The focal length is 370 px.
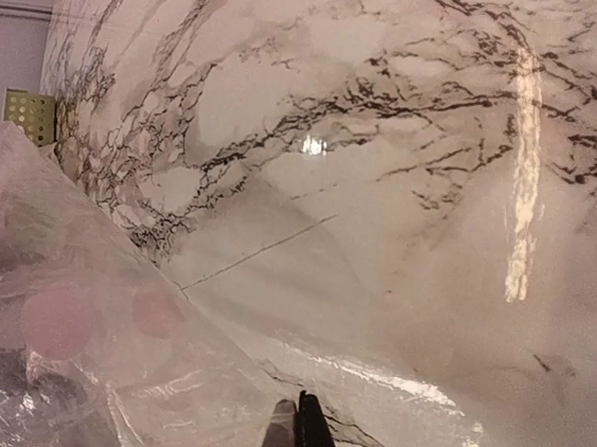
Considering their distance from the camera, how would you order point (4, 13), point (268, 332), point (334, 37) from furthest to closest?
point (4, 13) → point (268, 332) → point (334, 37)

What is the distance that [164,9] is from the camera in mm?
202

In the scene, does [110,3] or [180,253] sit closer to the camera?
[180,253]

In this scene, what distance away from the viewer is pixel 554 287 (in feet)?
0.25

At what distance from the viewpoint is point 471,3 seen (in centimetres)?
8.4

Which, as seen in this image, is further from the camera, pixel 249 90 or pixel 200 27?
pixel 200 27

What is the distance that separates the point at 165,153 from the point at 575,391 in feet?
0.70

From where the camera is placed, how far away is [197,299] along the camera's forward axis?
0.18 m

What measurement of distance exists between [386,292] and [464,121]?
0.06 m

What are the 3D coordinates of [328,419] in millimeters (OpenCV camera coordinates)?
(12, 76, 128)

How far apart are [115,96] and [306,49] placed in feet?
0.67

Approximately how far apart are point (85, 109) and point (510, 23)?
0.38m

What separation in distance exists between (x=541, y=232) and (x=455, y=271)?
27 millimetres

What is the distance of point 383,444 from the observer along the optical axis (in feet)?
0.36

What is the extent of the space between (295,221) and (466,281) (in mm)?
65

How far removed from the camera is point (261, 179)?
0.15m

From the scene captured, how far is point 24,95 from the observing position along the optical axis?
15.82 inches

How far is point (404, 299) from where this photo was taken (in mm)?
106

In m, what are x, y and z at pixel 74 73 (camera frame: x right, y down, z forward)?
(-0.274, -0.187, 0.367)

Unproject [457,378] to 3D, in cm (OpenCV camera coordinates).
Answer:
(4.7, 4.5, 9.4)

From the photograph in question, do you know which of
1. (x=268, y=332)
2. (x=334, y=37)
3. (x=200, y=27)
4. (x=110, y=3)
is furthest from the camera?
(x=110, y=3)

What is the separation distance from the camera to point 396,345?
108mm

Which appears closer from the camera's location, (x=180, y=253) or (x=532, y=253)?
(x=532, y=253)
